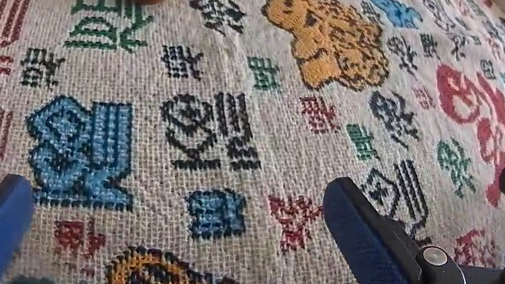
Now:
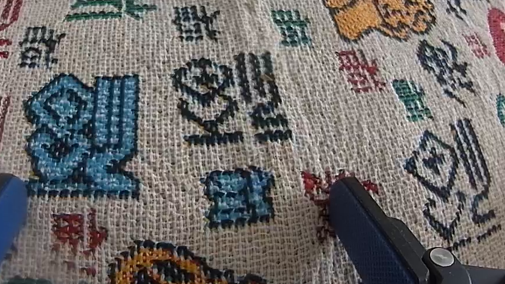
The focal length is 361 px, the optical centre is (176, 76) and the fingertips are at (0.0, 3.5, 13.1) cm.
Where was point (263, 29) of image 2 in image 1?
[239, 73]
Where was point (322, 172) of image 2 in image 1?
[285, 196]
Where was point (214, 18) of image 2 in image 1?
[198, 60]
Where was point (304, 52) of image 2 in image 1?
[273, 96]
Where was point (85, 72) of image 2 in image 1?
[84, 96]
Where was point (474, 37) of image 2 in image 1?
[422, 91]
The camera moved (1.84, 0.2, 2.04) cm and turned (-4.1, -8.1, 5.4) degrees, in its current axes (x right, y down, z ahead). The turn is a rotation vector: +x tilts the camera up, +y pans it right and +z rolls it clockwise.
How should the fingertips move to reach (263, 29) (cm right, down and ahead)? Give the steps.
Match in image 1: (239, 73)
Lens distortion: small
With the camera's turn undone = (239, 73) rotated by (4.1, 8.1, -5.4) degrees = (292, 38)
Parallax in x = 292 - 263 = 29 px
Pixels from centre = 292 - 176 = 116 px
Depth = (focal length * move right - pixels from centre * move ahead) / parallax = (361 * 1.84 - 116 * 2.04) / 29 = (664.24 - 236.64) / 29 = 427.6 / 29 = 14.7 cm
Right of the camera = (x - centre x) * depth / focal length = (263 - 176) * 14.7 / 361 = 3.5 cm
Down from the camera = (y - centre y) * depth / focal length = (29 - 76) * 14.7 / 361 = -1.9 cm
From the fingertips = (right, down, depth) - fingertips = (3.5, -1.9, 14.7) - (0.0, 3.5, 13.1) = (3.5, -5.4, 1.6) cm
Between the fingers? no
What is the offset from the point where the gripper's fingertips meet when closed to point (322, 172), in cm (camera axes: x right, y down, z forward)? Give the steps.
Match in image 1: (285, 196)
Lens distortion: too large to triangulate
Estimated depth ≈ 11.6 cm
Right of the camera ≈ 5.1 cm
Down from the camera ≈ 3.3 cm
From the fingertips = (right, down, depth) - fingertips = (5.1, 3.3, 11.6) - (0.0, 3.5, 13.1) = (5.1, -0.2, -1.5) cm
Between the fingers? no
